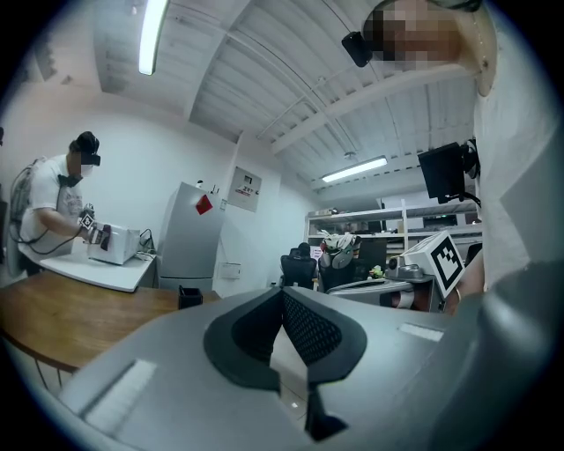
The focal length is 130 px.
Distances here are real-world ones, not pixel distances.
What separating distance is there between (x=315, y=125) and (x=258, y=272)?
2.339 m

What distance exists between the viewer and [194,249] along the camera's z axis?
3.539 feet

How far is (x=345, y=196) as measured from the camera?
3208 mm

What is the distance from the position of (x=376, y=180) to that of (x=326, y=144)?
5.221 feet

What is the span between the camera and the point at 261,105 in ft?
4.876

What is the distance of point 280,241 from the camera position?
102.74 inches

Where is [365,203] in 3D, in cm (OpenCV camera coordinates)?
(228.3, -58.8, 329.9)

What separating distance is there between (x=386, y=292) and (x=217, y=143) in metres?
2.475

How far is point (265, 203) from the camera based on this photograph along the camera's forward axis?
7.035 ft

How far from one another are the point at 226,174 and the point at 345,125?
1.953 meters

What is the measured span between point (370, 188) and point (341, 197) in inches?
30.19

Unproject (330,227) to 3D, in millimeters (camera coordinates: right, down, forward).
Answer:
(1201, 86, 3241)

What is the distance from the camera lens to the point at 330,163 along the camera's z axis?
2.596 m

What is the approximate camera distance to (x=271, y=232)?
7.215ft

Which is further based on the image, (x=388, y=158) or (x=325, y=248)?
(x=388, y=158)

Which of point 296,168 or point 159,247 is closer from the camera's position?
point 159,247

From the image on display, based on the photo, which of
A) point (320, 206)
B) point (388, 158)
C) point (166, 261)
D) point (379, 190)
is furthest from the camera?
point (320, 206)

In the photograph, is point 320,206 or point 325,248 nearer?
point 325,248

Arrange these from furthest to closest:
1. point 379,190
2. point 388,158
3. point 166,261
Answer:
point 379,190 → point 388,158 → point 166,261

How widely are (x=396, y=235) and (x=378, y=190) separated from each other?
1.370 m

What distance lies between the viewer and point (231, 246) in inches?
67.07

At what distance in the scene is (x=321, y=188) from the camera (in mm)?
3784

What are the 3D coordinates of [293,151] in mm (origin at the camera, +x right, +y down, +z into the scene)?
(209, -1442, 2414)
